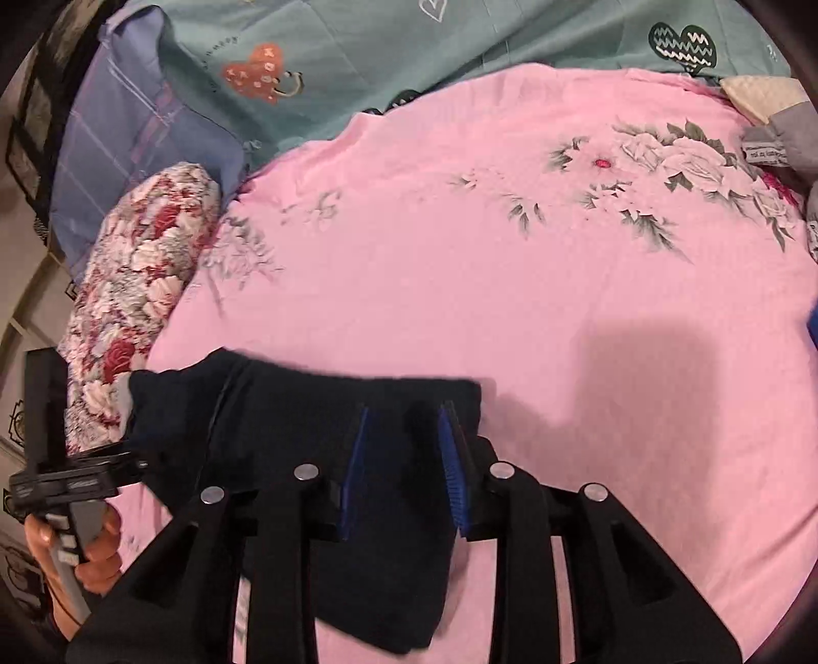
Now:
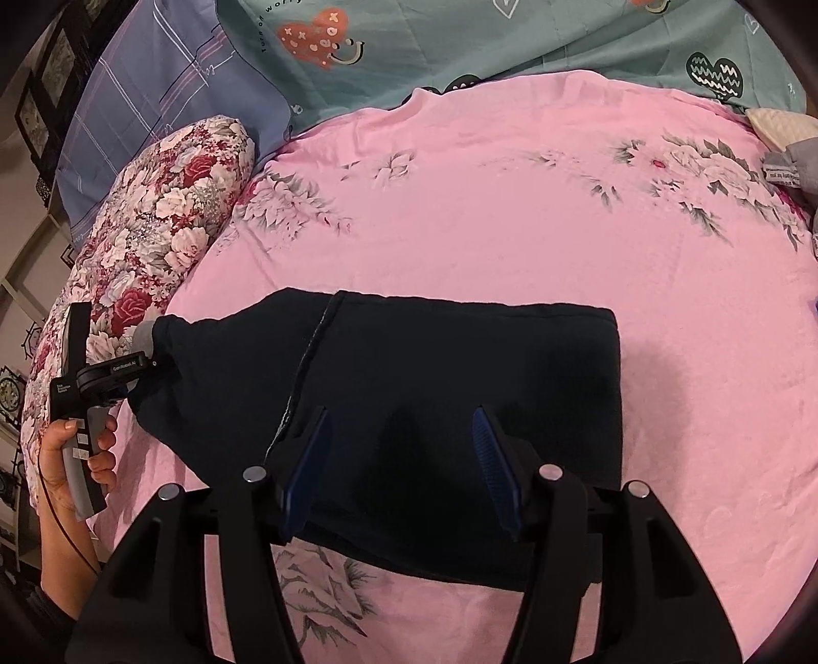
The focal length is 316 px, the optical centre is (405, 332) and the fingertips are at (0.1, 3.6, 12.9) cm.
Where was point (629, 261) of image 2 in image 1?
[536, 302]
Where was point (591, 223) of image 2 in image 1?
[504, 254]
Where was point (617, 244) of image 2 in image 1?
[526, 281]
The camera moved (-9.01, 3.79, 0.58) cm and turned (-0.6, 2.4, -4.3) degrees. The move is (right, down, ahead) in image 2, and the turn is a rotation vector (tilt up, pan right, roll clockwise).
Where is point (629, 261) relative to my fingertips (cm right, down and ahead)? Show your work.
Same point in image 1: (536, 302)
Lens distortion: too large to triangulate
Estimated depth ≈ 18.9 cm
Right of the camera ≈ 16.9 cm
Down from the camera ≈ -5.4 cm
Offset = (right, down, depth) − fingertips = (16.9, -5.4, 18.9) − (0.1, 3.6, 12.9) = (16.8, -9.0, 6.0) cm
Between the fingers? no
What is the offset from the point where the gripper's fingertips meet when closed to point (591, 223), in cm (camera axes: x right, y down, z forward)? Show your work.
Same point in image 1: (504, 254)
Lens distortion: too large to triangulate
Estimated depth ≈ 21.8 cm
Right of the camera ≈ 15.6 cm
Down from the camera ≈ -9.1 cm
Offset = (right, down, depth) − fingertips = (15.6, -9.1, 21.8) − (0.1, 3.6, 12.9) = (15.5, -12.7, 8.9) cm
Between the fingers? no
